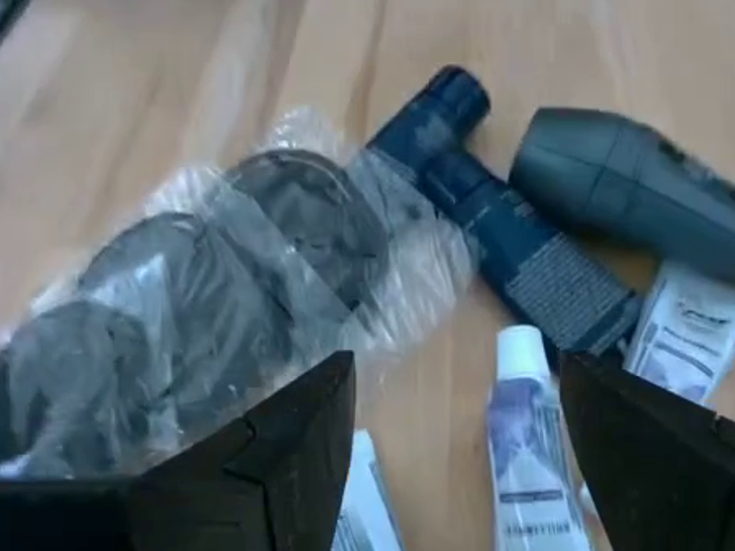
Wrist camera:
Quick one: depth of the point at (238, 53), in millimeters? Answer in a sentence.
The depth is 294 mm.
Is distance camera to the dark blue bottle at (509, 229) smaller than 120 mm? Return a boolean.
False
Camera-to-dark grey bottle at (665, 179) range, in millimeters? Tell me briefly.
167 mm, roughly.
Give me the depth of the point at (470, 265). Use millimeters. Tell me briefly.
183 mm or so.
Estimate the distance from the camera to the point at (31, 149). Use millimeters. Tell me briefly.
Close to 279 mm.
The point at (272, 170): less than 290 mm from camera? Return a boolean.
True
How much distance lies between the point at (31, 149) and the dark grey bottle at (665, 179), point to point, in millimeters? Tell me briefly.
291 mm
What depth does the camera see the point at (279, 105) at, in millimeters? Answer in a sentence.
Its depth is about 269 mm.
